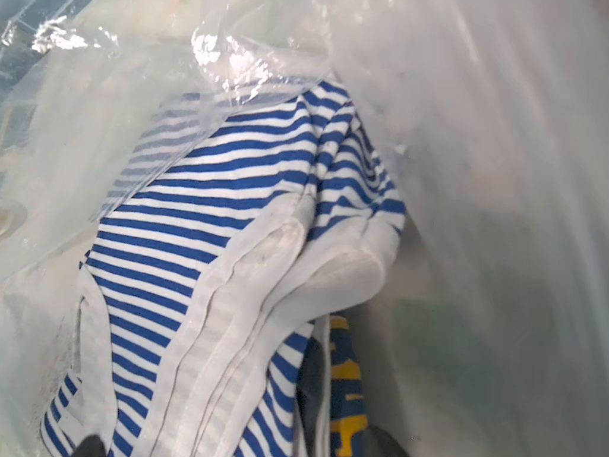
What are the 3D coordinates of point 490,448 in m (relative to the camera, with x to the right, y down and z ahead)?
(0.057, 0.065, 0.143)

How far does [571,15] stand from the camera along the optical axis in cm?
16.6

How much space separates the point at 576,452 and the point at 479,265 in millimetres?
56

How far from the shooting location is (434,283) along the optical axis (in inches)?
6.53

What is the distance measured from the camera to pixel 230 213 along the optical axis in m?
0.179

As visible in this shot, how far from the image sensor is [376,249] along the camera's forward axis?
140 millimetres

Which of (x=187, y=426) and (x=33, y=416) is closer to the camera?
(x=187, y=426)

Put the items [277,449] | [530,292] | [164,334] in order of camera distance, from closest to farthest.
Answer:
[277,449] < [530,292] < [164,334]

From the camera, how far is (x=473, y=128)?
174 millimetres

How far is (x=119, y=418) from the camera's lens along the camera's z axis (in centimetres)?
16.8

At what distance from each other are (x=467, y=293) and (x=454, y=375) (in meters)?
0.027

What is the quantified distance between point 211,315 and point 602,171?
0.459 feet

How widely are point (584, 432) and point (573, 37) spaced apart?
12.4 centimetres

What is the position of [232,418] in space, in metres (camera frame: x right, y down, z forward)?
(-0.025, 0.061, 0.137)

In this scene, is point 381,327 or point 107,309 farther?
point 107,309

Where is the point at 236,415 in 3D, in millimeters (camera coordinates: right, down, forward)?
(-24, 60, 137)

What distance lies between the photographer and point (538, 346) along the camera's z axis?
144mm

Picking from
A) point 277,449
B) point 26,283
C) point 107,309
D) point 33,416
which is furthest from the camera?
point 26,283

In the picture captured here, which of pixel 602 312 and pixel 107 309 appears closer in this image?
pixel 602 312

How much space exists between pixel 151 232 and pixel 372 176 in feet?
0.370

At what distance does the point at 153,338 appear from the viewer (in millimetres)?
172

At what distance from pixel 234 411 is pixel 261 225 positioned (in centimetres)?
6.4

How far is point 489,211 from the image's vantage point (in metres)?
0.162
